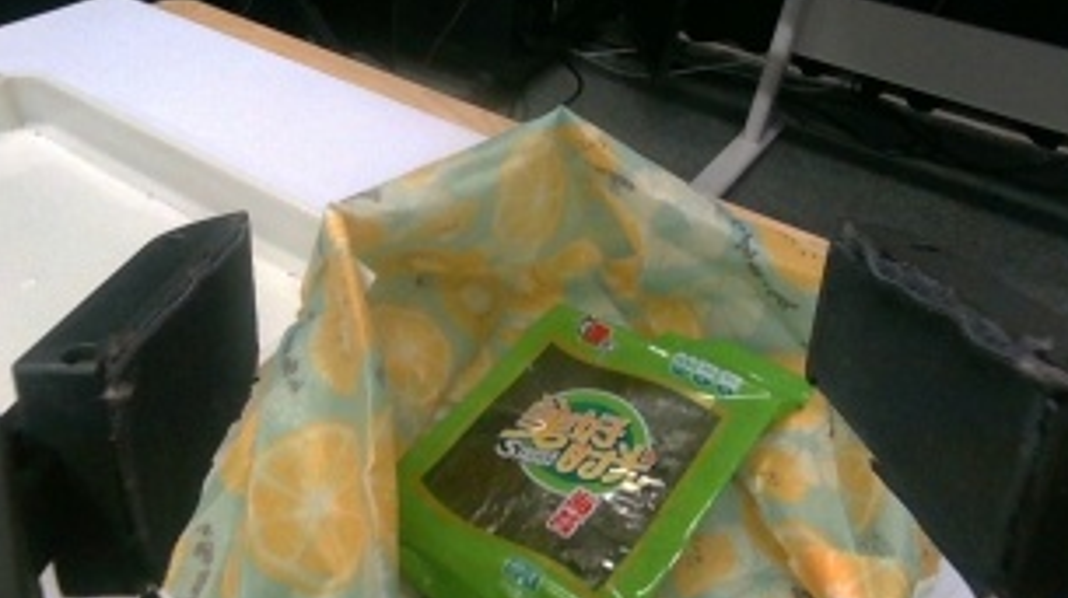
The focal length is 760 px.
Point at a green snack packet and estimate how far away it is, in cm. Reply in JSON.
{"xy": [565, 480], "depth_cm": 28.0}
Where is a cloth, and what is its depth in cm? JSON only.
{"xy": [537, 222], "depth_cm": 30.5}
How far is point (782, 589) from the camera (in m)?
0.25
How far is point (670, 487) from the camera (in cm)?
27.2
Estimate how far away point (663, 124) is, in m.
1.85
